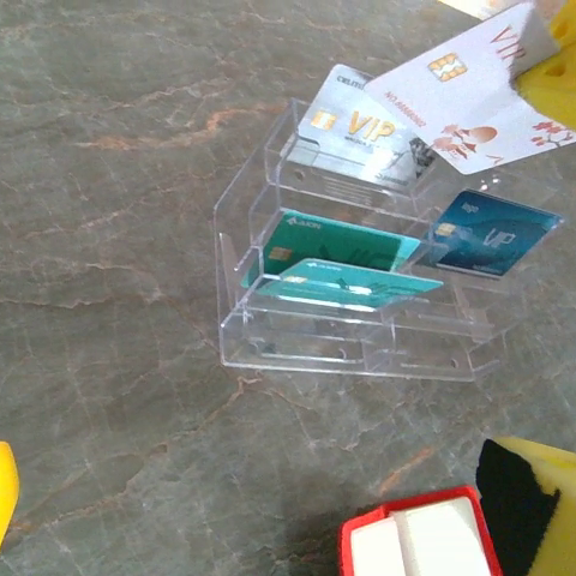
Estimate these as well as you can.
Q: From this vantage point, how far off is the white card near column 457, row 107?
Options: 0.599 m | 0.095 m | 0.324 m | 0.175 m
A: 0.175 m
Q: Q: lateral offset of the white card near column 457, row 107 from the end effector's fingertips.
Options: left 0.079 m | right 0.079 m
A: right 0.079 m
